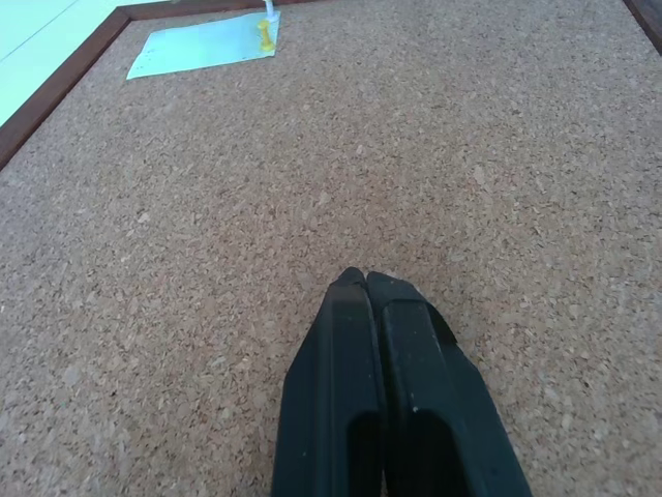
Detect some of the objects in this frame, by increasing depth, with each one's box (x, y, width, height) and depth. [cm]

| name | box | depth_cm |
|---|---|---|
| yellow push pin | [258, 19, 17, 33] | 20.0 |
| light blue paper | [127, 12, 153, 68] | 20.9 |

